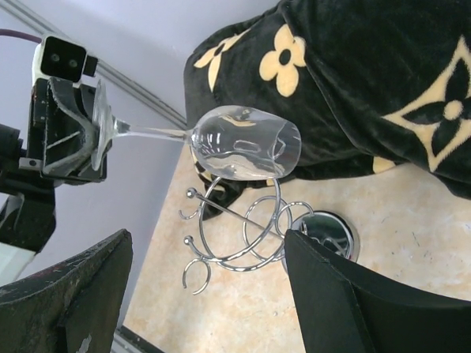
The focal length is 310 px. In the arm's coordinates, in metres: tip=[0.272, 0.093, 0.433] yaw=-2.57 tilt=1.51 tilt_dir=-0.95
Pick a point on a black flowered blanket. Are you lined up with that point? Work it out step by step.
Black flowered blanket: pixel (370, 76)
Where the gripper would land if lowered straight down: (426, 345)
Gap right in the image ≈ 0.082 m (measured in the arm's xy plane; from this camera angle, the point appears left of the landing spot)
Gap up in the image ≈ 0.299 m
Image right, in the arm's axes = (cos(yaw), sin(yaw)) = (cos(-2.57), sin(-2.57)) = (-0.841, -0.541)
Image up, in the arm's axes = (-sin(yaw), cos(yaw)) = (0.541, -0.841)
Move = gap right × image right + gap up × image up = 0.082 × (-0.841, -0.541) + 0.299 × (0.541, -0.841) = (0.093, -0.296) m
Target = tip + move = (0.272, 0.093) + (0.093, -0.296) = (0.365, -0.203) m
Length of the move = √(0.093² + (-0.296)²) = 0.310 m
Lined up (within 0.02 m)? 0.310 ≥ 0.02, so no
